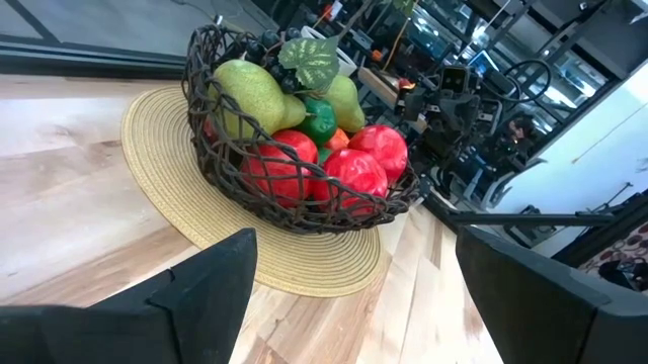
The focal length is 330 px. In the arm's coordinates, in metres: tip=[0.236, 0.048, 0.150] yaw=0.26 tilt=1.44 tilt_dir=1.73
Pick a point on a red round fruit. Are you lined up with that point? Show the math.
Red round fruit: at (379, 141)
Going straight down, the gripper lands: below the image
Error right in the image: about 0.094 m
Error up in the image: about 0.303 m
Image right, in the arm's axes = (cos(yaw), sin(yaw)) = (cos(0.26), sin(0.26)) = (0.966, 0.257)
Image up, in the arm's axes = (-sin(yaw), cos(yaw)) = (-0.257, 0.966)
Move = error right * image right + error up * image up = 0.094 * (0.966, 0.257) + 0.303 * (-0.257, 0.966) = (0.013, 0.317) m
Target = tip + move = (0.236, 0.048) + (0.013, 0.317) = (0.249, 0.365) m
Length of the move = sqrt(0.013^2 + 0.317^2) = 0.317 m
Lined up (within 0.02 m)? 0.317 >= 0.02, so no
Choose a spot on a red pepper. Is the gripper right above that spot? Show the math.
Red pepper: at (285, 187)
Going straight down, the gripper lands: below the image
Error right in the image: about 0.008 m
Error up in the image: about 0.175 m
Image right, in the arm's axes = (cos(yaw), sin(yaw)) = (cos(0.26), sin(0.26)) = (0.966, 0.257)
Image up, in the arm's axes = (-sin(yaw), cos(yaw)) = (-0.257, 0.966)
Move = error right * image right + error up * image up = 0.008 * (0.966, 0.257) + 0.175 * (-0.257, 0.966) = (-0.037, 0.171) m
Target = tip + move = (0.236, 0.048) + (-0.037, 0.171) = (0.199, 0.219) m
Length of the move = sqrt((-0.037)^2 + 0.171^2) = 0.175 m
Lined up (within 0.02 m)? 0.175 >= 0.02, so no
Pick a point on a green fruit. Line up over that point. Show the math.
Green fruit: at (340, 95)
Going straight down, the gripper lands: below the image
Error right in the image: about 0.034 m
Error up in the image: about 0.376 m
Image right, in the arm's axes = (cos(yaw), sin(yaw)) = (cos(0.26), sin(0.26)) = (0.966, 0.257)
Image up, in the arm's axes = (-sin(yaw), cos(yaw)) = (-0.257, 0.966)
Move = error right * image right + error up * image up = 0.034 * (0.966, 0.257) + 0.376 * (-0.257, 0.966) = (-0.064, 0.372) m
Target = tip + move = (0.236, 0.048) + (-0.064, 0.372) = (0.172, 0.420) m
Length of the move = sqrt((-0.064)^2 + 0.372^2) = 0.377 m
Lined up before the move (within 0.02 m)? 0.377 >= 0.02, so no
